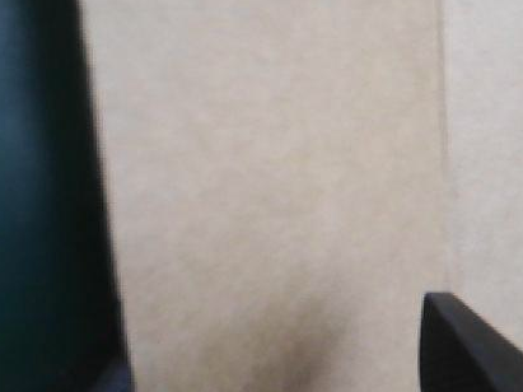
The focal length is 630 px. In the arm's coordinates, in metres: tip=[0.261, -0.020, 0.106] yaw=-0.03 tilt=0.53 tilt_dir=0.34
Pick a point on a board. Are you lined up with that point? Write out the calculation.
Board: at (266, 161)
Spot straight below the gripper: (291, 343)
Offset right in the image ≈ -0.003 m
Offset up in the image ≈ 0.036 m
Image right, in the arm's axes = (cos(yaw), sin(yaw)) = (cos(-0.03), sin(-0.03)) = (1.000, -0.030)
Image up, in the arm's axes = (-sin(yaw), cos(yaw)) = (0.030, 1.000)
Move = offset right × image right + offset up × image up = -0.003 × (1.000, -0.030) + 0.036 × (0.030, 1.000) = (-0.002, 0.036) m
Goal = tip + move = (0.261, -0.020) + (-0.002, 0.036) = (0.259, 0.016) m
Length of the move = √((-0.002)² + 0.036²) = 0.036 m
Lined up (within 0.02 m)? 0.036 ≥ 0.02, so no
